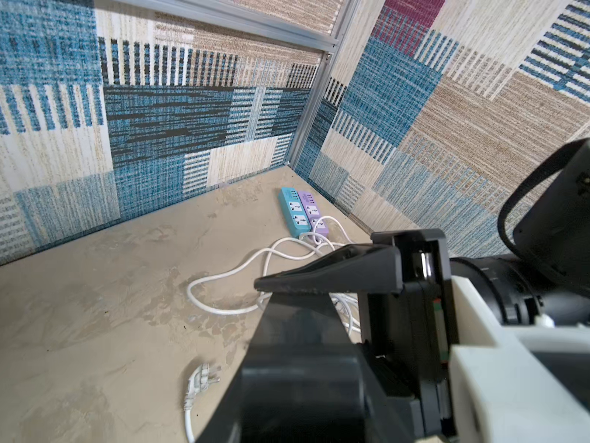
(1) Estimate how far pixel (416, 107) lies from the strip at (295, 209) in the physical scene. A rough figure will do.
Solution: Roughly 40 cm in a straight line.
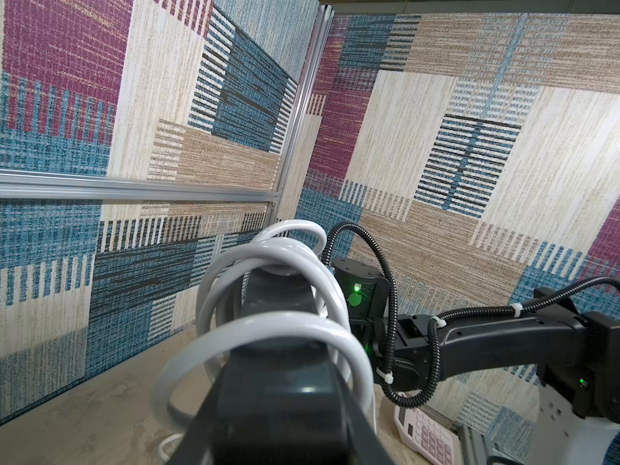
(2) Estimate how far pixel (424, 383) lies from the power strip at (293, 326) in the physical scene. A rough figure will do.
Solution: Roughly 32 cm in a straight line.
